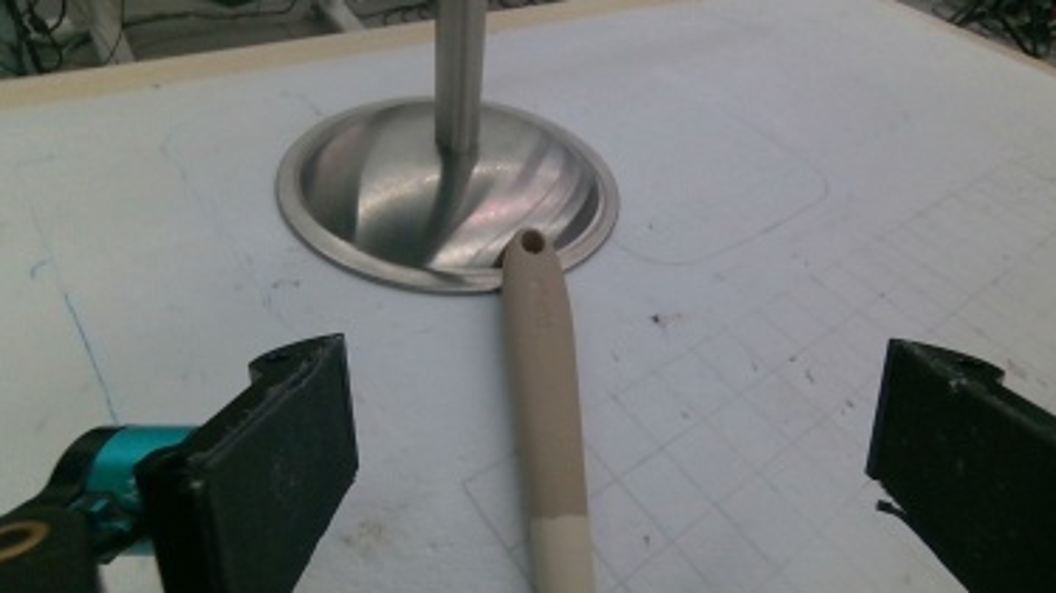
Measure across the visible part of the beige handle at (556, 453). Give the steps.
True span ≈ 1.8 cm
Endpoints: (521, 457), (582, 451)
Apparent span = sqrt((582 - 521)^2 + (457 - 451)^2) = 61 px
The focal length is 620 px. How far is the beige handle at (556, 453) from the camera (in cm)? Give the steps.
Depth = focal length * true span / apparent span = 620 * 1.8 / 61 = 18.3 cm
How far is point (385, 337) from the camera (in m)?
0.21
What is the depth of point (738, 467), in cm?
19.4
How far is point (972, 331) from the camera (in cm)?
25.5
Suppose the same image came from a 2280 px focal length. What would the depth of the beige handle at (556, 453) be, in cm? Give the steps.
Depth = focal length * true span / apparent span = 2280 * 1.8 / 61 = 67.3 cm
